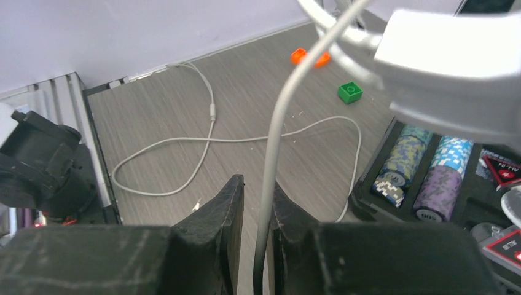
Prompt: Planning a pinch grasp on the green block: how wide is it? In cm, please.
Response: Roughly 3.9 cm.

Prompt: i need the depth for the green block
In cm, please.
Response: Roughly 48.7 cm.

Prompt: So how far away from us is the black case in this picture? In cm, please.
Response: Roughly 32.7 cm.

